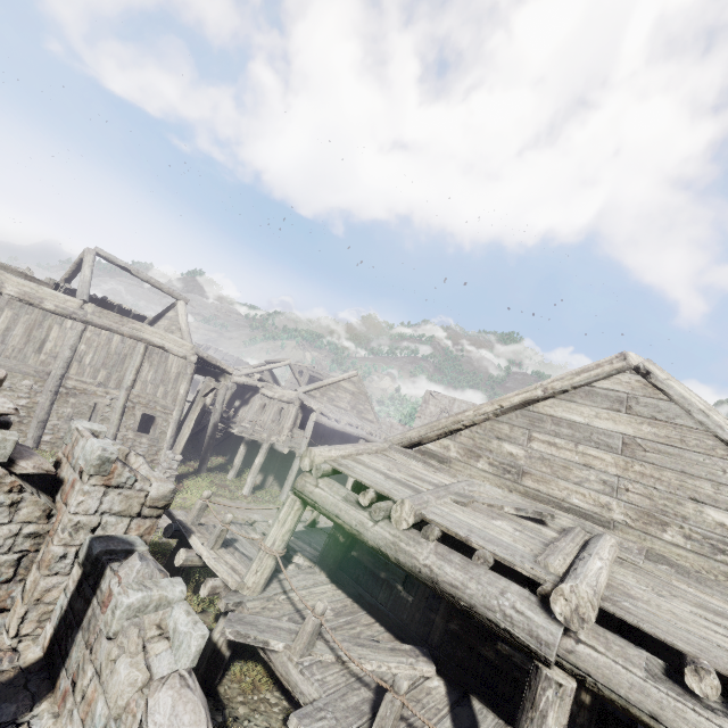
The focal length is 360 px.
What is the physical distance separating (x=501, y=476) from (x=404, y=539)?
2862 mm

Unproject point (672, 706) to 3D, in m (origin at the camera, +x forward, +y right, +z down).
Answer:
(3.28, 2.79, 3.09)

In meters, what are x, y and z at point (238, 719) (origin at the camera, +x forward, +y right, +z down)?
(5.79, -2.00, 5.65)

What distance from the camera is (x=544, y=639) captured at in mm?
3805

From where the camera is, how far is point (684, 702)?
3283 mm

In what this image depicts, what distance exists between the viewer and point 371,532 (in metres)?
5.52

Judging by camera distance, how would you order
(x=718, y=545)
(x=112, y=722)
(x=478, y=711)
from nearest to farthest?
(x=112, y=722)
(x=718, y=545)
(x=478, y=711)

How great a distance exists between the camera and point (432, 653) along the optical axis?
6266mm

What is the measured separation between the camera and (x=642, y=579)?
4668 mm

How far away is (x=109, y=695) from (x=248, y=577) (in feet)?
8.52

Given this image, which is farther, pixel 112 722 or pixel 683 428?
pixel 683 428

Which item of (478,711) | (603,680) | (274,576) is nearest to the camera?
(603,680)

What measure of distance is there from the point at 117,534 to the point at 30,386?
11.8 m

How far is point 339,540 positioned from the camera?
795 centimetres

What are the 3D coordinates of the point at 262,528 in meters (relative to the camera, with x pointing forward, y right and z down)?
(9.40, -2.63, 4.24)

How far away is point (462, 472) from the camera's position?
7625mm

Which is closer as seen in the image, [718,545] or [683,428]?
[718,545]

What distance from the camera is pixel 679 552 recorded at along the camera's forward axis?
17.4 feet

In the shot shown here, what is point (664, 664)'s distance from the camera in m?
3.67

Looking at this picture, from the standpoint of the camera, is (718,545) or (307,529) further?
(307,529)

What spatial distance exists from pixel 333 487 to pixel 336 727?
2995 mm

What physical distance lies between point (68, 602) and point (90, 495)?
4.74ft

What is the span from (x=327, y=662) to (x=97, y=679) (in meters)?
2.91
